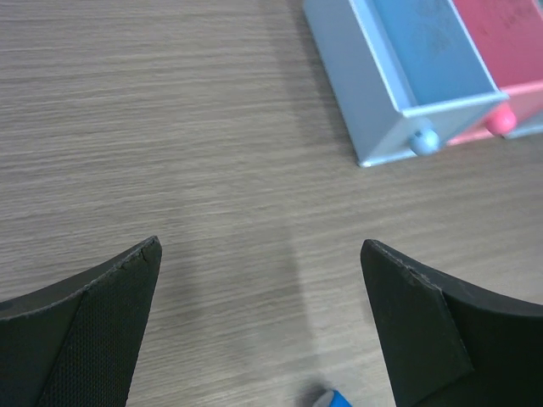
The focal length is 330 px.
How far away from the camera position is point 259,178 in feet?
0.809

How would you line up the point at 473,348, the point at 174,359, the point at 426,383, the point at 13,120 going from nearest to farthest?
the point at 473,348, the point at 426,383, the point at 174,359, the point at 13,120

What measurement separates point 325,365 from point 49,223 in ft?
0.657

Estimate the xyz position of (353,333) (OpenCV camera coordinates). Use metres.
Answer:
(0.055, 0.086, 0.223)

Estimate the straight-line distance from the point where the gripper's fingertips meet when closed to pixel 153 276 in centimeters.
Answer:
4.9

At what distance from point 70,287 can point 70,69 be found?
8.75 inches

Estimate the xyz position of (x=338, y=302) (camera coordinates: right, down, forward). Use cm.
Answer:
(4.6, 6.7, 22.8)

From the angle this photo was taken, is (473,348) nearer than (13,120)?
Yes

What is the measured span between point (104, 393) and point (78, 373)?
0.061 ft

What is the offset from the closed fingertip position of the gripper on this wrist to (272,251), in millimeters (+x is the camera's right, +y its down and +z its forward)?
(4, 14, 82)

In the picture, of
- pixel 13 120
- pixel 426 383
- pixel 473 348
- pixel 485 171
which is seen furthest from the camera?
pixel 485 171

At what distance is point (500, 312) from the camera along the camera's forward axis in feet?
0.218

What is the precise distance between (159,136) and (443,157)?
23.0 centimetres

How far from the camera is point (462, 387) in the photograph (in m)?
0.077

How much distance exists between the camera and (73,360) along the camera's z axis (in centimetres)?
8.1

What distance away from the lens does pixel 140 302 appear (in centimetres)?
12.5

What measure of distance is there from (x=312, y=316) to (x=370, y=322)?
0.041 m

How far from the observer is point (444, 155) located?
28.1 centimetres

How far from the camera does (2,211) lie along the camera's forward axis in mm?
210

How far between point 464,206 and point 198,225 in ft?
0.691

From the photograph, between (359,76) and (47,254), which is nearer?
(47,254)

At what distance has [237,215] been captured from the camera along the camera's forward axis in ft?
0.772

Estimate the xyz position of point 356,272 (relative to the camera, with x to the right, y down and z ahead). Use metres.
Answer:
(0.060, 0.048, 0.237)

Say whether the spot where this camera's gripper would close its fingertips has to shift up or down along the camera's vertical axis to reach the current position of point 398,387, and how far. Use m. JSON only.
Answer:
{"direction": "down", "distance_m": 0.044}

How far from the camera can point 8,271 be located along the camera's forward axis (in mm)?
201

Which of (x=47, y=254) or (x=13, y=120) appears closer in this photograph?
(x=47, y=254)

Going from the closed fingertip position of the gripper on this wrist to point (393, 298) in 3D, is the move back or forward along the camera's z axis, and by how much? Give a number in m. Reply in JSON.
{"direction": "back", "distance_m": 0.034}
